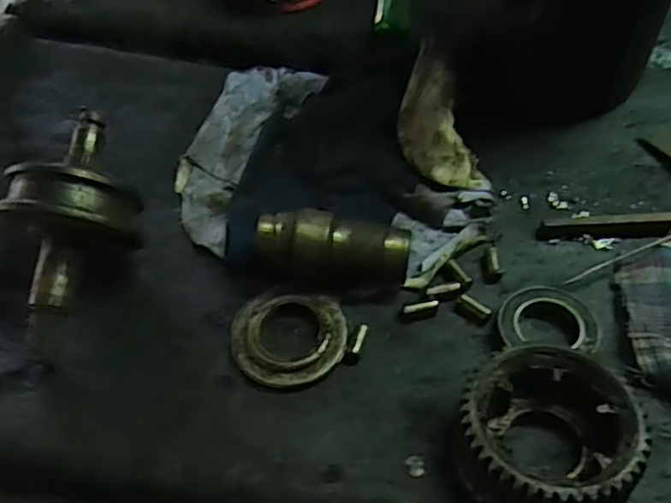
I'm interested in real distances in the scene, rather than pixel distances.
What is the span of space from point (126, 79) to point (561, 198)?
26.4 cm

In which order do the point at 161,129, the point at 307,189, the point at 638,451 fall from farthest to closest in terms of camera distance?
the point at 161,129, the point at 307,189, the point at 638,451

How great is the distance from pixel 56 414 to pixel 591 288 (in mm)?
239

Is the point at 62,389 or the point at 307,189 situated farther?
the point at 307,189

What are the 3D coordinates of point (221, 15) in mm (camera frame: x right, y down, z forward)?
(-78, -160, 439)

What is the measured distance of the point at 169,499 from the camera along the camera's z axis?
0.808 ft

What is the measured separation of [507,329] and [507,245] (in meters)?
0.054

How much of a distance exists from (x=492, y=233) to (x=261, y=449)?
0.148 meters

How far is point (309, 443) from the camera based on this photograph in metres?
0.255

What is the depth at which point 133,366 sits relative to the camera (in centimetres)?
28.0

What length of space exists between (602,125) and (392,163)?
120 mm

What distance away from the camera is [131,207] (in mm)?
307

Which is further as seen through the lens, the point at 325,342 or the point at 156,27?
the point at 156,27

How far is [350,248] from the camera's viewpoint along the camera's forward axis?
28.3 cm

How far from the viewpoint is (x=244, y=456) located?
251mm

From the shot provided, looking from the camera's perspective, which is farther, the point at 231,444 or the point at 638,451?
the point at 231,444

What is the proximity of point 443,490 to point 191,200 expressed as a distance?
19.2 cm

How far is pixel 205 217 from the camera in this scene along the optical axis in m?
0.331

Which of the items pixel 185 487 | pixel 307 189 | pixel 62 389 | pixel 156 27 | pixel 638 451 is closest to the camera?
pixel 638 451

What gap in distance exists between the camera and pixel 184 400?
0.882 ft

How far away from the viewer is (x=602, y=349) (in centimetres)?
27.5

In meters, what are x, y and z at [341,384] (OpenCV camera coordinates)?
(0.002, 0.056, 0.271)

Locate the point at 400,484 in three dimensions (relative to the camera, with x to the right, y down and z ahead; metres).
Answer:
(0.024, 0.087, 0.242)
